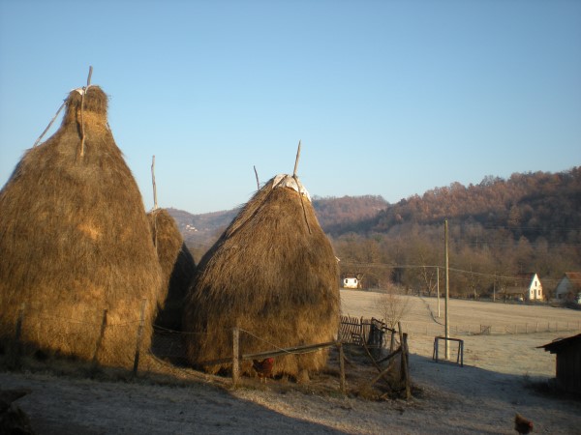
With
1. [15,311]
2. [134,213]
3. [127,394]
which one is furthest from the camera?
[134,213]

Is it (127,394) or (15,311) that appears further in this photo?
(15,311)

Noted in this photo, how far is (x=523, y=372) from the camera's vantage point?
21.8m

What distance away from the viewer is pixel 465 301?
7106 centimetres

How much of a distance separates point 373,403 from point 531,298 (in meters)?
75.7

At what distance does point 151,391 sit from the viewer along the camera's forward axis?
10.9 metres

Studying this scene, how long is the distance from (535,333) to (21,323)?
39073 mm

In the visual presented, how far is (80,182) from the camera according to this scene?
14.0m

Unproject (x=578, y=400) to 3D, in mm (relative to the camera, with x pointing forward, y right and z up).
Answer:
(15539, 8470, -5395)

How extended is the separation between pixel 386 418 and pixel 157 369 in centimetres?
576

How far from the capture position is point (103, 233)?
13531 millimetres

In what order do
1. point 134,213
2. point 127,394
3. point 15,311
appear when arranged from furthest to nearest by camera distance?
point 134,213 > point 15,311 > point 127,394

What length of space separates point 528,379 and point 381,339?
17.6ft

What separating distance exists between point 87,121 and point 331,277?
8.46 m

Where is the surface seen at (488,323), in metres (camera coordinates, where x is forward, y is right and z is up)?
(47.59, 17.83, -9.55)

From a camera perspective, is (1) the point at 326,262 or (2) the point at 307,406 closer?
(2) the point at 307,406

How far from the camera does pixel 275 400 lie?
11.4m

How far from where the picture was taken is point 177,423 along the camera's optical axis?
28.7ft

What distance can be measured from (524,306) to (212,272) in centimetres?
6157

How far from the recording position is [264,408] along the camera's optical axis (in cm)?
1062

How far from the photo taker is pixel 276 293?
1369 cm

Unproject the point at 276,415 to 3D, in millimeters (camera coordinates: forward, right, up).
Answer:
(10180, -270, -3814)

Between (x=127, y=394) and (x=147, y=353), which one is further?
(x=147, y=353)
